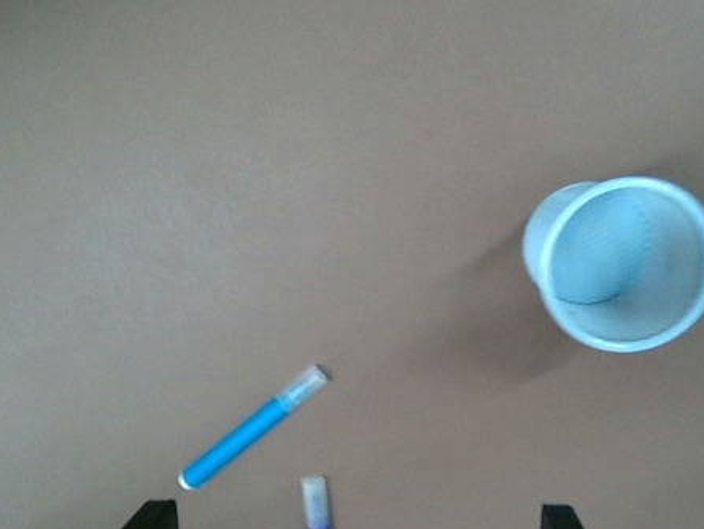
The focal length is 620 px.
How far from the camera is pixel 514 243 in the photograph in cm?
40.3

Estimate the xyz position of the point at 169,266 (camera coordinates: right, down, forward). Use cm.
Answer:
(-12.5, 0.2, 43.8)

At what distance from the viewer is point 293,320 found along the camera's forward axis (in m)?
0.43

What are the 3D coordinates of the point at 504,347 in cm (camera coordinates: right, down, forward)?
(10.5, 5.7, 41.4)

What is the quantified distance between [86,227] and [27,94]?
94mm

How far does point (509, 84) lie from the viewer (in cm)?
39.0

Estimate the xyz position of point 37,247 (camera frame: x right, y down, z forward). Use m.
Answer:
(-0.218, -0.012, 0.449)

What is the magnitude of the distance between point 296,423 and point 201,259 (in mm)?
134

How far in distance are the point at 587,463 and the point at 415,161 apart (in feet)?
0.80

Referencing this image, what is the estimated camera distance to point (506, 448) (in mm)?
425

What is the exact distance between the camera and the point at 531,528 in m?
0.43

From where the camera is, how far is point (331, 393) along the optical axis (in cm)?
43.6

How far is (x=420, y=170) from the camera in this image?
1.329ft

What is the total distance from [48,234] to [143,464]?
0.588ft

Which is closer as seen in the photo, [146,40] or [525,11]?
[525,11]

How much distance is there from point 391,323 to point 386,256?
4.6 cm

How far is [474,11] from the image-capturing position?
387 millimetres

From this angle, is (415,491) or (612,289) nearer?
(612,289)

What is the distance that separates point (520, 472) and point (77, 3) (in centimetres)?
43.5

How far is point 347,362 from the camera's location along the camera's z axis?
431 mm

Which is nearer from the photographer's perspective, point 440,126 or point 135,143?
point 440,126
